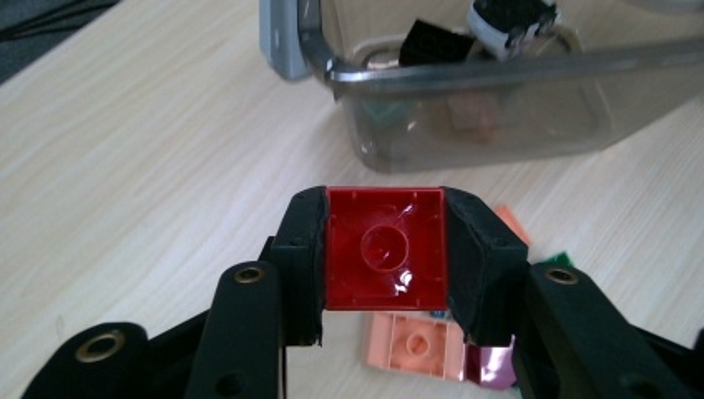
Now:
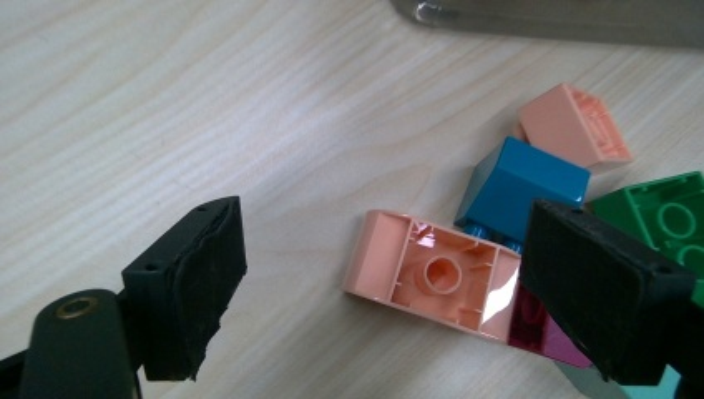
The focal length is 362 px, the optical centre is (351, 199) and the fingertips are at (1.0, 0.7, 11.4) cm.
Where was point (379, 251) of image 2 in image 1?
[378, 337]
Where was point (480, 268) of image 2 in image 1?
[440, 336]
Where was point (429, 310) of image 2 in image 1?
[414, 367]
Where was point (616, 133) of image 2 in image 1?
[518, 226]
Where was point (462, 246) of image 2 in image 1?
[427, 325]
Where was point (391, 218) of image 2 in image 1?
[382, 315]
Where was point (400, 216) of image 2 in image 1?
[387, 313]
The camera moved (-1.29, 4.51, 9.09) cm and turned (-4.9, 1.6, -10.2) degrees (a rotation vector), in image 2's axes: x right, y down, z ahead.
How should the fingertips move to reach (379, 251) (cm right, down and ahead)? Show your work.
Same point in image 1: (378, 337)
Lens distortion: small
With the camera's turn undone = (378, 337) rotated by (4.9, -1.6, 10.2) degrees = (346, 304)
Shift in y = 304 − 251 = 53 px
Pixels from centre = 304 − 199 = 105 px
Depth = (focal length × move down − pixels from centre × move ahead) ÷ shift = (362 × 4.51 − 105 × 9.09) ÷ 53 = (1632.62 − 954.45) ÷ 53 = 678.17 ÷ 53 = 12.8 cm
Right of the camera = (x − centre x) × depth ÷ focal length = (379 − 351) × 12.8 ÷ 362 = 1.0 cm
Down from the camera = (y − centre y) × depth ÷ focal length = (251 − 199) × 12.8 ÷ 362 = 1.8 cm
Offset = (right, down, depth) − fingertips = (1.0, 1.8, 12.8) − (1.0, 0.7, 11.4) = (0.0, 1.1, 1.4) cm
Between the fingers? maybe
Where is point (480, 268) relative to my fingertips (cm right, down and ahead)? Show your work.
Same point in image 1: (440, 336)
Lens distortion: small
With the camera's turn undone = (440, 336) rotated by (4.9, -1.6, 10.2) degrees = (405, 313)
Shift in x = 405 − 480 = -75 px
Pixels from centre = 405 − 351 = 54 px
Depth = (focal length × move right − pixels from centre × move ahead) ÷ shift = (362 × (-1.29) − 54 × 9.09) ÷ (-75) = (-466.98 − 490.86) ÷ (-75) = -957.84 ÷ (-75) = 12.8 cm
Right of the camera = (x − centre x) × depth ÷ focal length = (480 − 351) × 12.8 ÷ 362 = 4.6 cm
Down from the camera = (y − centre y) × depth ÷ focal length = (268 − 199) × 12.8 ÷ 362 = 2.4 cm
Offset = (right, down, depth) − fingertips = (4.6, 2.4, 12.8) − (1.0, 0.7, 11.4) = (3.6, 1.7, 1.4) cm
Between the fingers? no
